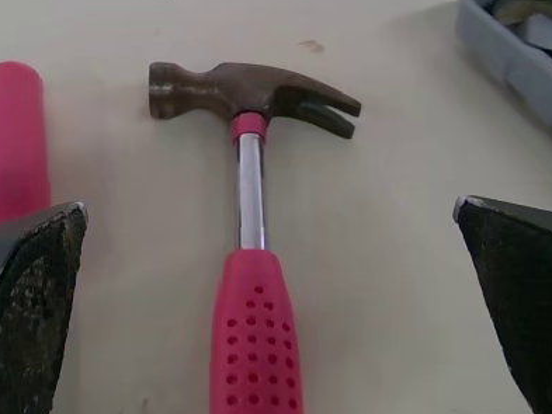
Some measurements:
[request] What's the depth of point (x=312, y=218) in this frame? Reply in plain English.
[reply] Its depth is about 16.8 cm.
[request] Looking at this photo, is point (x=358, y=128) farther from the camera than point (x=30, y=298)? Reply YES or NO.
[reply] YES
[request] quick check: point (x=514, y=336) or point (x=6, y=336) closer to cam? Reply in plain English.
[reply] The closer one is point (x=6, y=336).
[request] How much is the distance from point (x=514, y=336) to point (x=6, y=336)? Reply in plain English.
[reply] Around 7.3 cm.
